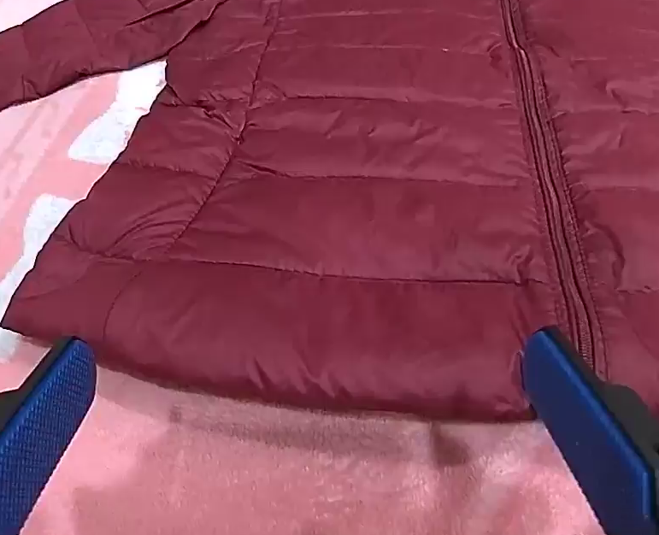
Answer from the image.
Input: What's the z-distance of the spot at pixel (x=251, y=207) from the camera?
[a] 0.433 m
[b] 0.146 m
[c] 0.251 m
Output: [c] 0.251 m
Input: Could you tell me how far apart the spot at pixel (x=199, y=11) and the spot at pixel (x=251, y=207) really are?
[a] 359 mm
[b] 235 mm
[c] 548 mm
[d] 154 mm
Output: [b] 235 mm
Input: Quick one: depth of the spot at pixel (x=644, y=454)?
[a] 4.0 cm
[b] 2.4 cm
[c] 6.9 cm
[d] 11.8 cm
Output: [c] 6.9 cm
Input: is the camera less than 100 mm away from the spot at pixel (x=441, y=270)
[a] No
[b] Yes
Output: [a] No
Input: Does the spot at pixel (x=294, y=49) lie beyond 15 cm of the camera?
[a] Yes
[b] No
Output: [a] Yes
